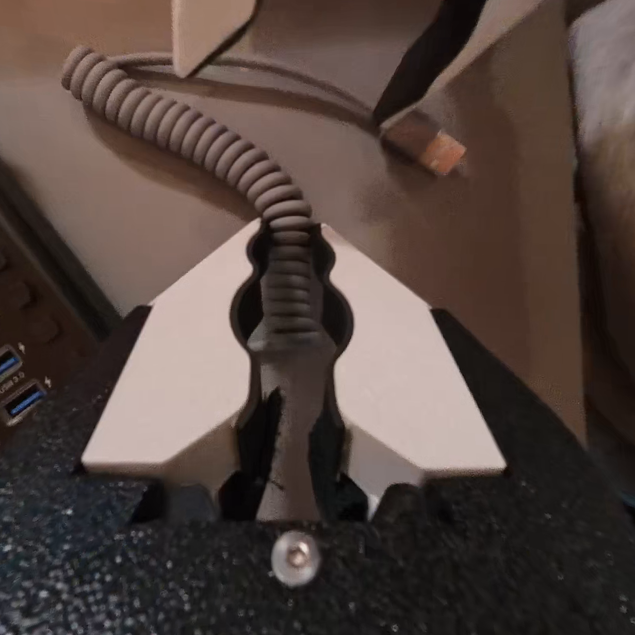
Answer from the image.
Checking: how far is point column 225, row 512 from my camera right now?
It's 162 mm away.
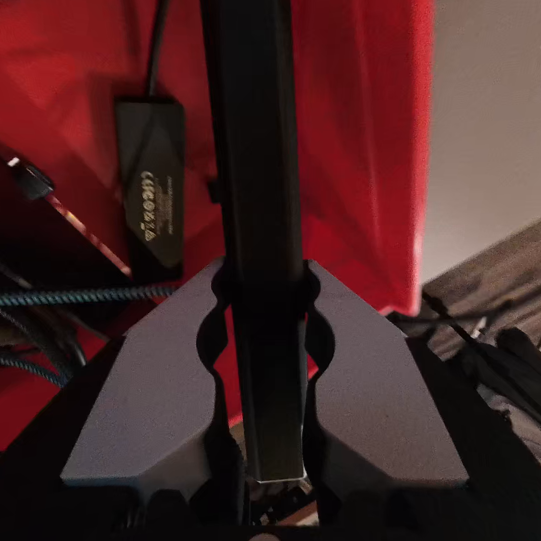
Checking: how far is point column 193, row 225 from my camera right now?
It's 242 mm away.
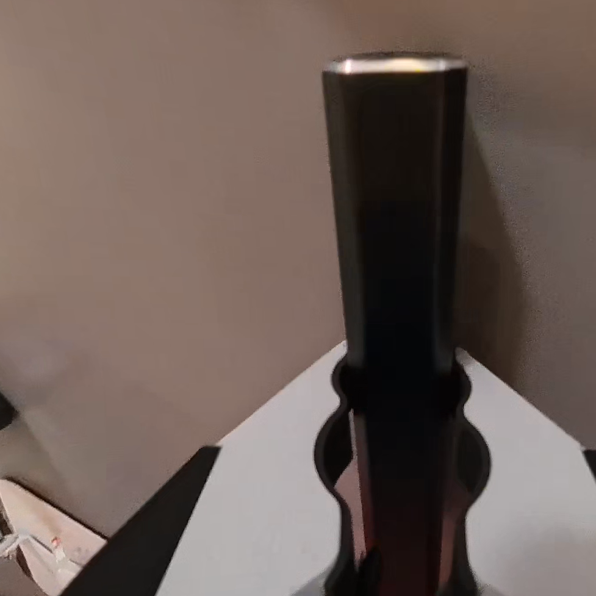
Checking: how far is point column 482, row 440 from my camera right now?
It's 87 mm away.
